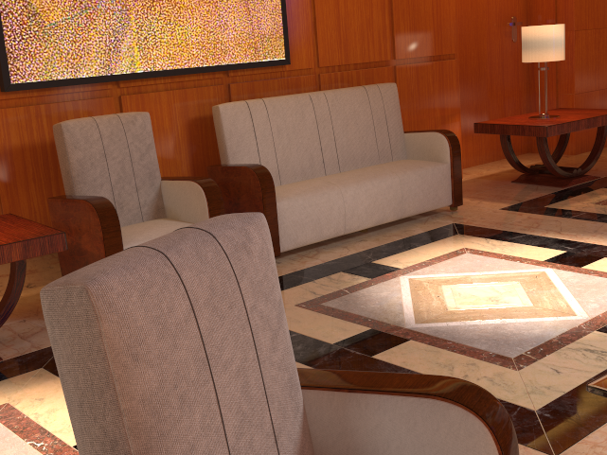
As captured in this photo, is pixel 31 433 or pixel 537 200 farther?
pixel 537 200

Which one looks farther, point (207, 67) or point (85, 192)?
point (207, 67)

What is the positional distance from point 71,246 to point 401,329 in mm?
1786

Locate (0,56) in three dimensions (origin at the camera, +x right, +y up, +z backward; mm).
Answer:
(-1611, 913, -4527)

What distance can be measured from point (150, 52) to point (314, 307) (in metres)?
2.00

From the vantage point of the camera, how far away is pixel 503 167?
304 inches

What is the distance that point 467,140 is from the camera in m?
7.82

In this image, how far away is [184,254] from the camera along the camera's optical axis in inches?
59.1

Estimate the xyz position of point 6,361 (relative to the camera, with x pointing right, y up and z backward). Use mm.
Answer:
(-1310, -593, -3757)

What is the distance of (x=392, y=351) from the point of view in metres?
3.50

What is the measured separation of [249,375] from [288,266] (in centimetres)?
337

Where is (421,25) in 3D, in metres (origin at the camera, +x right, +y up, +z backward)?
(0.95, 1.63, -6.70)

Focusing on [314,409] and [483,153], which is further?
[483,153]

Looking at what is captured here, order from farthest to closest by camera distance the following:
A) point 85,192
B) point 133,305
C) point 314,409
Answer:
point 85,192, point 314,409, point 133,305

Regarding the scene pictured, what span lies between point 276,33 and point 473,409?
14.5 feet

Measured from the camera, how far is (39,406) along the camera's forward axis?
3.25 metres

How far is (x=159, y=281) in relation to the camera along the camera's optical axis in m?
1.42

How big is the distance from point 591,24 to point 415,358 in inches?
227

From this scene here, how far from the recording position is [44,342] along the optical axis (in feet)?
13.0

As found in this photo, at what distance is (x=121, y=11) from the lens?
4.95 meters

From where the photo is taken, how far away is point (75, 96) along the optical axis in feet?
16.1

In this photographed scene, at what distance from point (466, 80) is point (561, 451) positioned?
5.58 metres

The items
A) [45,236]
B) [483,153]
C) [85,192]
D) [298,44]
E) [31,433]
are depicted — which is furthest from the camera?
[483,153]
